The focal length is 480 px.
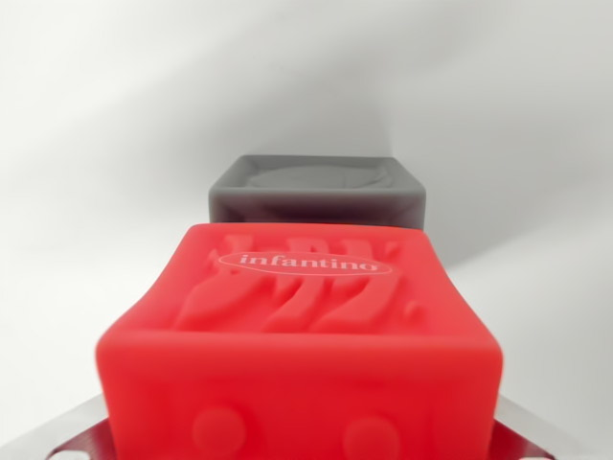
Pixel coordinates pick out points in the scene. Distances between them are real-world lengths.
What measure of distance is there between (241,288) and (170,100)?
10.4cm

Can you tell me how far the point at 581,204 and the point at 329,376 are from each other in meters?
0.14

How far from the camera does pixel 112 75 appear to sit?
16.2cm

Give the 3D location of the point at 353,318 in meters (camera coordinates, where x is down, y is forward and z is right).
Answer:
(0.014, 0.075, 0.006)

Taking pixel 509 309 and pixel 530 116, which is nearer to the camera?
pixel 530 116

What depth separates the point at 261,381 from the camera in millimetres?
70

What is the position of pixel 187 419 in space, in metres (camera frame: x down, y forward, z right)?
(0.028, 0.072, -0.019)

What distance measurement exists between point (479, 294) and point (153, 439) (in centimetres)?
13.9

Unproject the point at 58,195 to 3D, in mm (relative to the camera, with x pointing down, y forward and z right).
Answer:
(-13, 174, -91)

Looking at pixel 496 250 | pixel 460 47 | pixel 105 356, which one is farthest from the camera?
pixel 496 250

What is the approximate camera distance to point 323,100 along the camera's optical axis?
163 millimetres

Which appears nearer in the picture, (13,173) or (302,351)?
(302,351)

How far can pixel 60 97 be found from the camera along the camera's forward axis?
164mm

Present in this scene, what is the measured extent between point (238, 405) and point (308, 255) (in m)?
0.03

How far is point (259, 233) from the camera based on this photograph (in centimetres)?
10.3

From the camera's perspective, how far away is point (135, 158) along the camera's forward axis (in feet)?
0.56

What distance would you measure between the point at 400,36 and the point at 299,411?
0.13 m

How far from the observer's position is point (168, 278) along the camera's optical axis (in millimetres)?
85

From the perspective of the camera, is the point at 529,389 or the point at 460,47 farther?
the point at 529,389

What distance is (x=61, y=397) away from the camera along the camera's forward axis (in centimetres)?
20.0

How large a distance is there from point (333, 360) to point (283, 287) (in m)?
0.02

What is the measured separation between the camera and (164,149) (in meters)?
0.17

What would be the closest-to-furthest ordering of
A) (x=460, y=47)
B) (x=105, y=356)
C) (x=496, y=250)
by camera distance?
(x=105, y=356) → (x=460, y=47) → (x=496, y=250)
